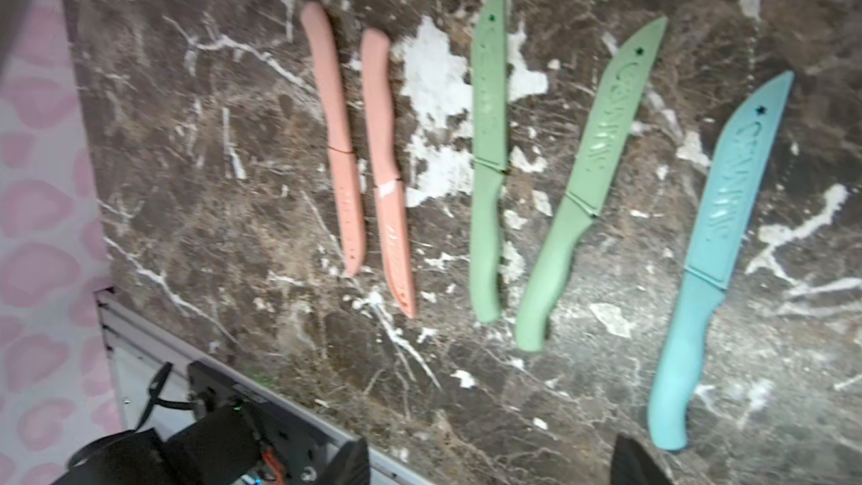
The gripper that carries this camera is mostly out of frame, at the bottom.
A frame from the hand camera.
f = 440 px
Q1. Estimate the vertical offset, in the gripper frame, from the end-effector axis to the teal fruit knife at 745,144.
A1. Move 0.032 m up.

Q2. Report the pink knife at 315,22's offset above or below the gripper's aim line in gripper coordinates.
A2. Go 0.067 m up.

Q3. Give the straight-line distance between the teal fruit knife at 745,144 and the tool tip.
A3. 0.158 m, roughly.

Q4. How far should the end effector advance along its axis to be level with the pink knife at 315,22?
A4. Approx. 0.235 m.

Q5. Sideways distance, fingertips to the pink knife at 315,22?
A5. 0.110 m to the left or so.

